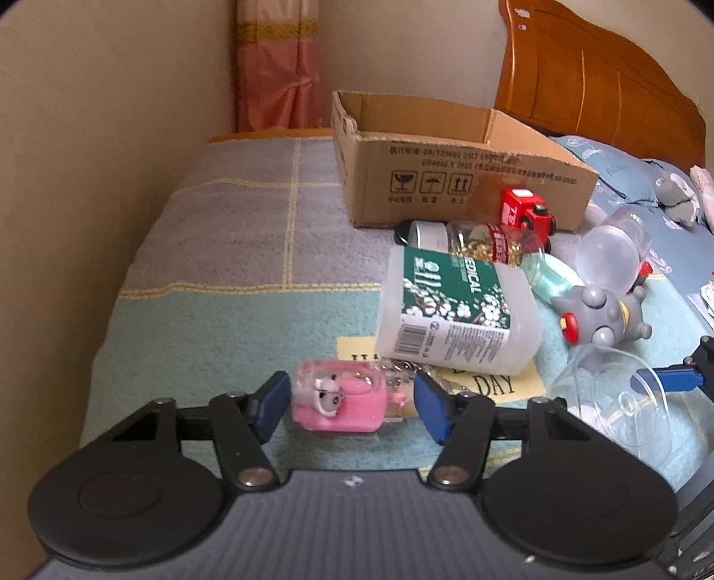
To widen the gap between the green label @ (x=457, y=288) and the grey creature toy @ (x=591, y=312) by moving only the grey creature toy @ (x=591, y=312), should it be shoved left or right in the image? right
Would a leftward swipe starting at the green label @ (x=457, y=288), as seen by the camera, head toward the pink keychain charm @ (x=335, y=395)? yes
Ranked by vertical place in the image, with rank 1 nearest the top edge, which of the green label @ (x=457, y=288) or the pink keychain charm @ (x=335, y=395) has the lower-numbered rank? the green label
